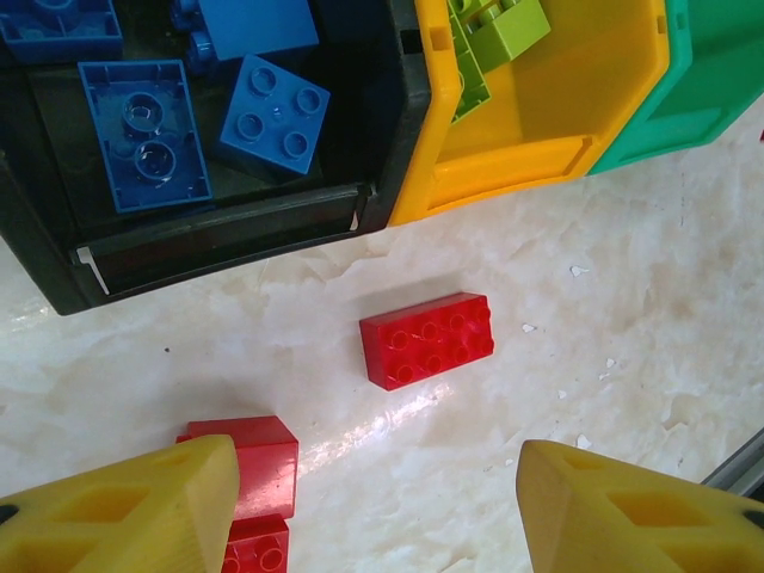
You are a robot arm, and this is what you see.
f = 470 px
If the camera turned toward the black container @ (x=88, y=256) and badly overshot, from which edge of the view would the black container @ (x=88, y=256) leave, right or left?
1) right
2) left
1
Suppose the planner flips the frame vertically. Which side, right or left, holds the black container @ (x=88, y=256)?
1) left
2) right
1
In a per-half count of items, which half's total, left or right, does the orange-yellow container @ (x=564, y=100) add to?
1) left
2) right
2
